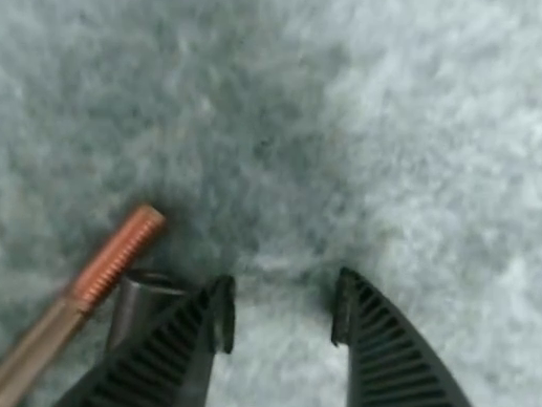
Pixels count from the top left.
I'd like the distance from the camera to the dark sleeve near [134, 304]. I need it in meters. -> About 0.115 meters from the camera.
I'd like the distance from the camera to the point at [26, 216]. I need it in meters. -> About 0.129 meters from the camera.
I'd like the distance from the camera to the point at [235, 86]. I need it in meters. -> About 0.127 meters from the camera.
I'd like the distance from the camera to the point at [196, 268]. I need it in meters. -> About 0.130 meters from the camera.
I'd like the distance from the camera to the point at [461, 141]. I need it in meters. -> About 0.128 meters from the camera.
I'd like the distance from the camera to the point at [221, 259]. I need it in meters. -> About 0.130 meters from the camera.
